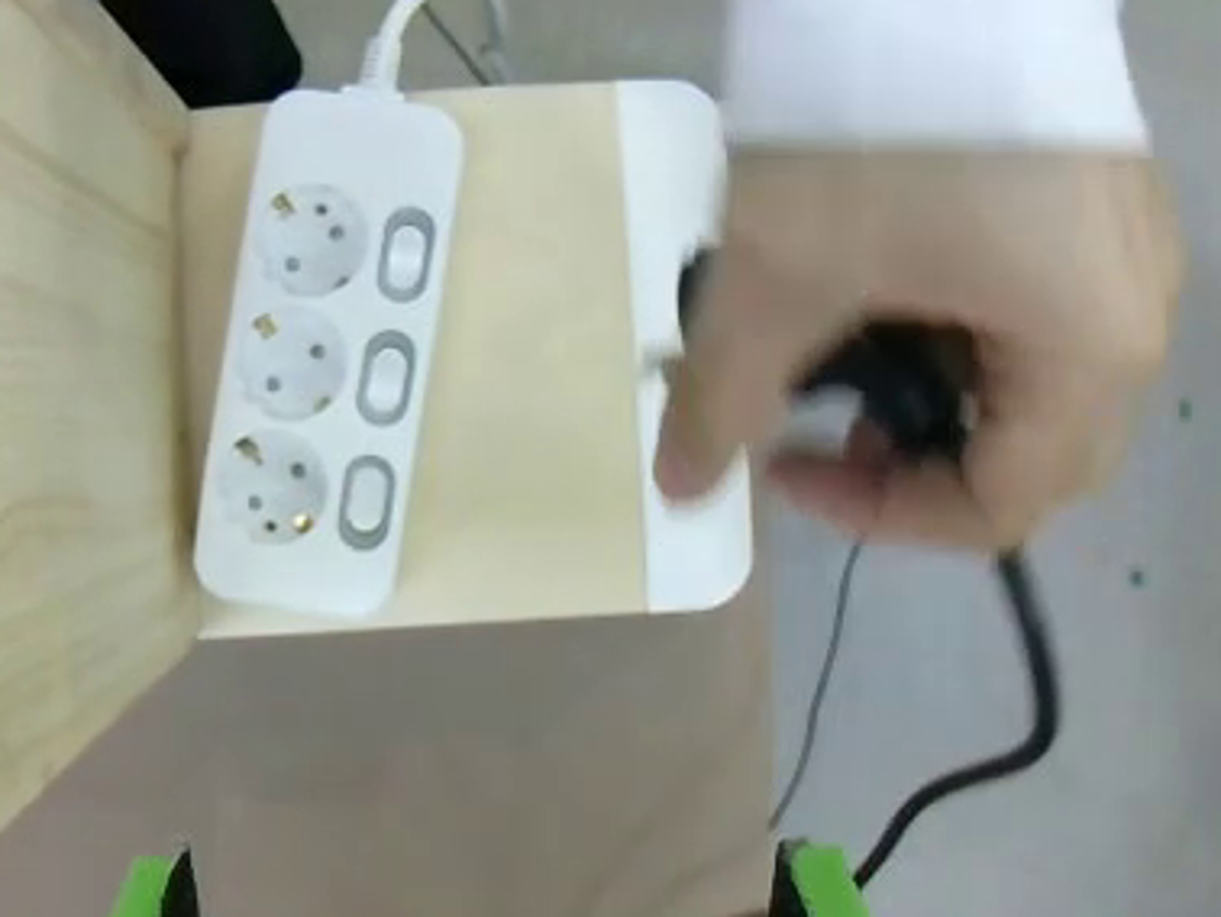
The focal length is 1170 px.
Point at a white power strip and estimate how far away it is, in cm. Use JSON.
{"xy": [360, 172], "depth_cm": 37.6}
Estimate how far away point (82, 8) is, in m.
0.28
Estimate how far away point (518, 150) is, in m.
0.41
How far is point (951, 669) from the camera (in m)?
1.42
